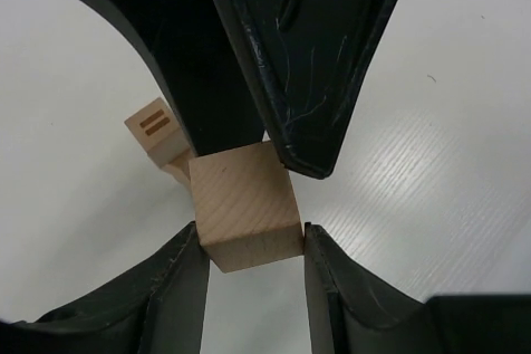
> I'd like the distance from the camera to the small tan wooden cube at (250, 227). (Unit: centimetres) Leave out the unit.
12.3
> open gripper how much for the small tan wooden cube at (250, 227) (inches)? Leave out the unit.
1.1
